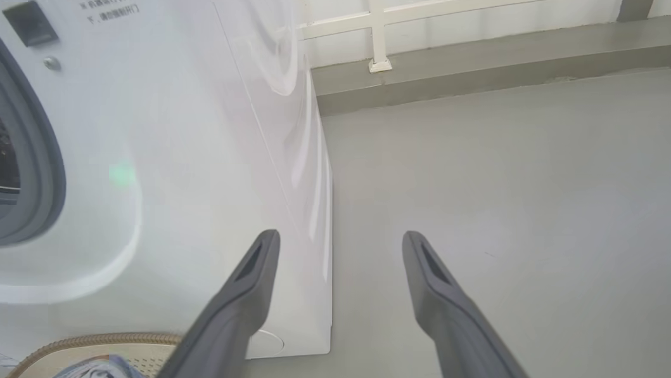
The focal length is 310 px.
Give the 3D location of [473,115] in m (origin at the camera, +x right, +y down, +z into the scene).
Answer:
(0.389, -0.207, 0.891)

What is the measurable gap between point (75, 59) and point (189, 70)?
78mm

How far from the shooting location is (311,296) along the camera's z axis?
35.0 cm

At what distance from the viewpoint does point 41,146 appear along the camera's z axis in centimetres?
22.5

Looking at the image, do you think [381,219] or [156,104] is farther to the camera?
[381,219]

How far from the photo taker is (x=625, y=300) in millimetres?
426

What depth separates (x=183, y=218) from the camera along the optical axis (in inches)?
9.74

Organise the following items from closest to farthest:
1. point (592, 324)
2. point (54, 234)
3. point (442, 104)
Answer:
point (54, 234) → point (592, 324) → point (442, 104)

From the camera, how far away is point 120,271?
0.290 m

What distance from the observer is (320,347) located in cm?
40.9

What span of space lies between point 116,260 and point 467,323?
339mm

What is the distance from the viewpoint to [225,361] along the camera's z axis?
0.200ft

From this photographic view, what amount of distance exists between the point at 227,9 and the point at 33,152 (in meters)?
0.181

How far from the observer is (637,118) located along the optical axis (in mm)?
744

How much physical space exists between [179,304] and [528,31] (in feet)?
4.327

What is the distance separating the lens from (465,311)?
0.230 feet

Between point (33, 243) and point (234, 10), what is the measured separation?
0.301 m

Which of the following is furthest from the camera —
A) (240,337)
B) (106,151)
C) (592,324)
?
(592,324)

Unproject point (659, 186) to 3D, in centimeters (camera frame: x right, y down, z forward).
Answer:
(62.0, -0.7, 57.4)

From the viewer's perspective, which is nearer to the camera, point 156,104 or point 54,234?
point 156,104

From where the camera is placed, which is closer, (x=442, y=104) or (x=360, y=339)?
(x=360, y=339)

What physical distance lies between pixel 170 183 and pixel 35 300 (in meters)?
0.279

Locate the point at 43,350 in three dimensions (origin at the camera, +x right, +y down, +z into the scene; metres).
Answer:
(-0.383, 0.210, 0.369)
